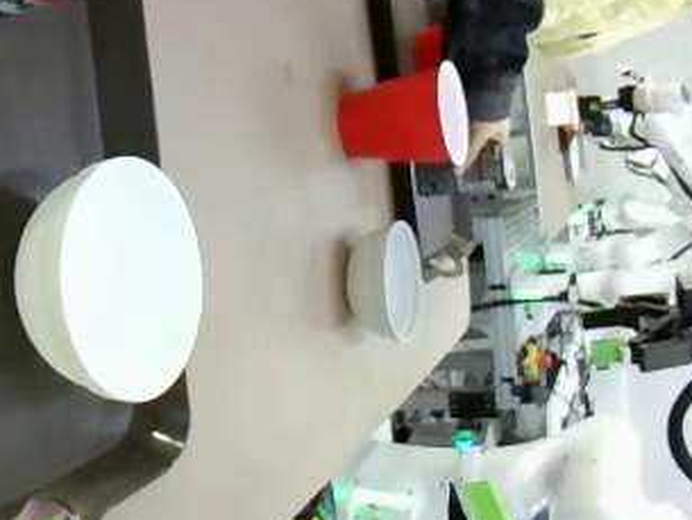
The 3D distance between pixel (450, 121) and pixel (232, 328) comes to 290 mm.
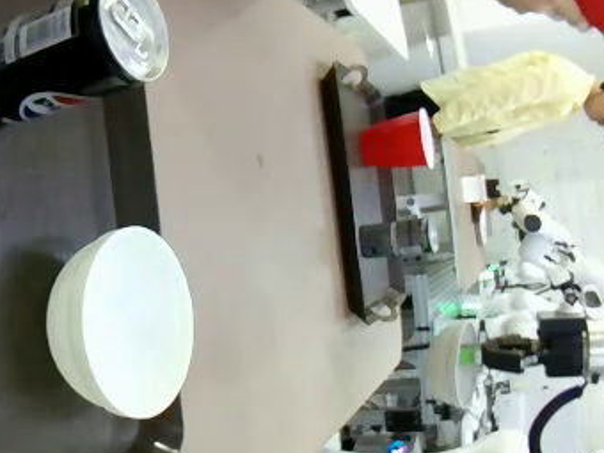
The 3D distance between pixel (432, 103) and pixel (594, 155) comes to 1865 mm.
